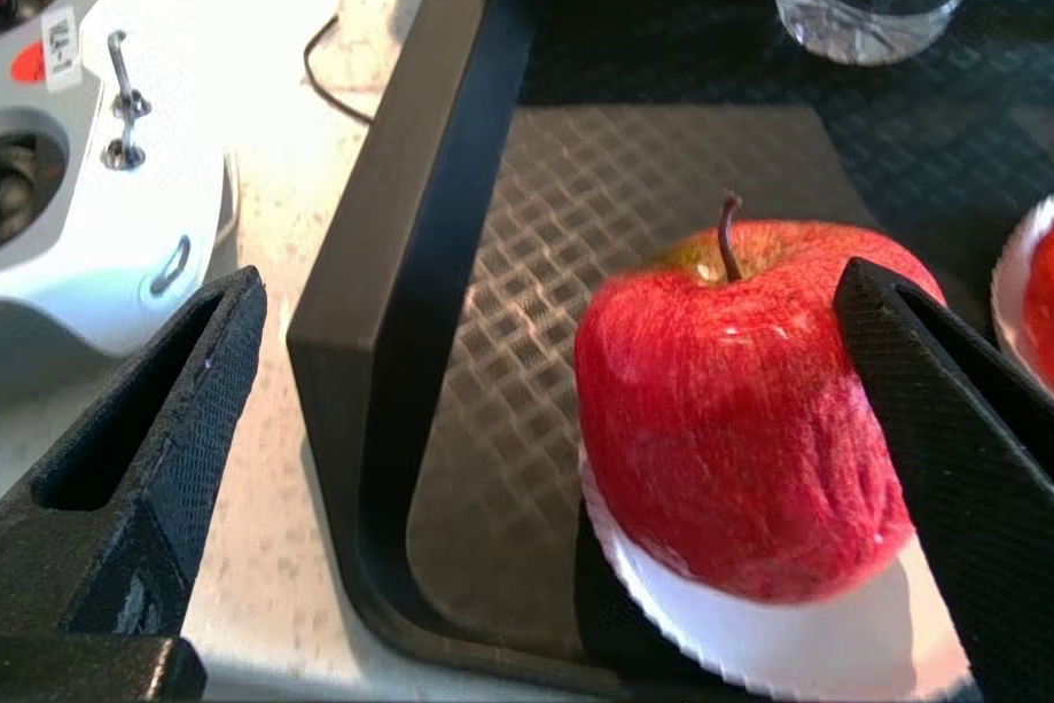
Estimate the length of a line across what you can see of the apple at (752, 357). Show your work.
Actual size ≈ 8.0 cm
Edges: (725, 591), (769, 221)
Size in the image = √((769 - 725)² + (591 - 221)²) = 373 px
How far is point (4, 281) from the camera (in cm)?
18.2
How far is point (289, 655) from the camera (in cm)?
18.3
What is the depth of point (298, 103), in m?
0.302
